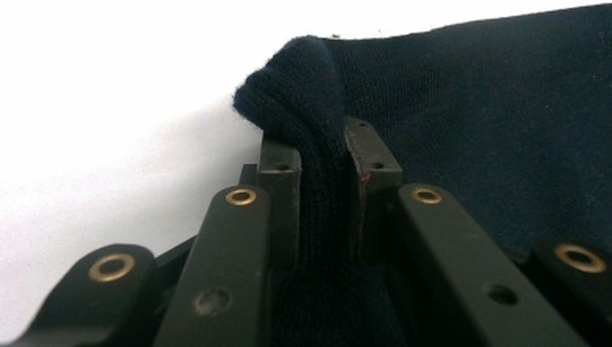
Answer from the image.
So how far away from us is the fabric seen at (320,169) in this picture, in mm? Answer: roughly 92 millimeters
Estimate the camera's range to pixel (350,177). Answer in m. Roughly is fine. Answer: roughly 0.09 meters
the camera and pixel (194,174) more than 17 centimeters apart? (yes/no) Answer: no
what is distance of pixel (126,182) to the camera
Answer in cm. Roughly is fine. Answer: roughly 13 centimeters
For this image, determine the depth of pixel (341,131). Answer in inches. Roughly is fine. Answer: roughly 4 inches
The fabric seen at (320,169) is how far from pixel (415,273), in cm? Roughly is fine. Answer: roughly 4 centimeters
